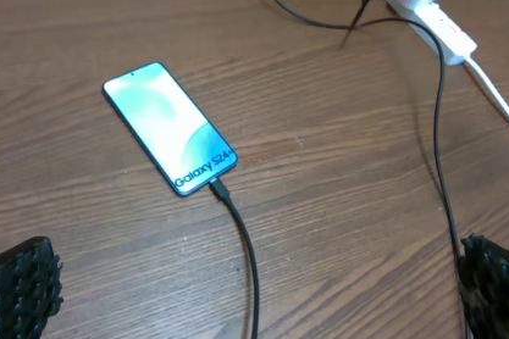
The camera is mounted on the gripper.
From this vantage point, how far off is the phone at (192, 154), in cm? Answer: roughly 40.5 cm
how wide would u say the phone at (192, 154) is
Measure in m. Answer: roughly 0.071 m
